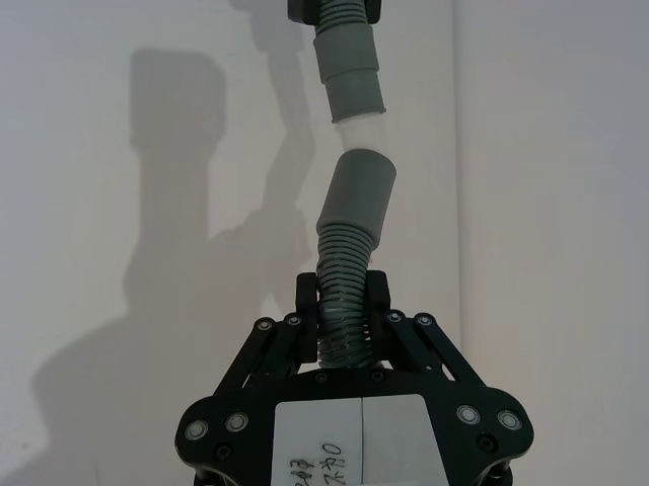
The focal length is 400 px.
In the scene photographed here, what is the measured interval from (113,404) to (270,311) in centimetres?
9.9

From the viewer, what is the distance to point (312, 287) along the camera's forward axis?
164 millimetres

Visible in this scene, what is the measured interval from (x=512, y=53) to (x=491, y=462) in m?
0.438

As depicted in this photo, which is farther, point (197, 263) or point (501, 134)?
point (501, 134)

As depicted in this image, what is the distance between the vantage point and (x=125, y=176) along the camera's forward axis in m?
0.217

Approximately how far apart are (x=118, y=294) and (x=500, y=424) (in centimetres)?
18.9

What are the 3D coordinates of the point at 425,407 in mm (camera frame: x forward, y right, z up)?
(104, 27, -43)

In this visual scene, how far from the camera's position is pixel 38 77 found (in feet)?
0.677

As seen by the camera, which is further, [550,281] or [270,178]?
[550,281]

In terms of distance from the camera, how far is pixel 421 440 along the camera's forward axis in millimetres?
95

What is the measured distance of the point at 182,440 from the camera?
9.8cm

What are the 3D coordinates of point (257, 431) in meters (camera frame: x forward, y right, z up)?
(0.099, -0.016, -0.047)

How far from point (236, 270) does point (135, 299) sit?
5.9 cm

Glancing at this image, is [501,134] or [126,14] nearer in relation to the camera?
[126,14]

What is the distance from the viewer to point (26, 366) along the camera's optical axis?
0.190 metres

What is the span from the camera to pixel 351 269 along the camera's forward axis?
164 mm

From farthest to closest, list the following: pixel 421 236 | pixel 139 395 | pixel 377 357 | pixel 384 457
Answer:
1. pixel 421 236
2. pixel 139 395
3. pixel 377 357
4. pixel 384 457

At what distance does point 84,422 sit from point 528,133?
1.447 feet

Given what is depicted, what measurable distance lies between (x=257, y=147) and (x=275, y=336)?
0.495 ft

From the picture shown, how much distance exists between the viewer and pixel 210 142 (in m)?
0.244

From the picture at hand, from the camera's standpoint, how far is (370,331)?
15.4 cm

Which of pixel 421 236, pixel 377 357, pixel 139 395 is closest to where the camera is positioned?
pixel 377 357

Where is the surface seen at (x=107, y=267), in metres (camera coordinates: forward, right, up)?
(0.208, -0.113, -0.013)
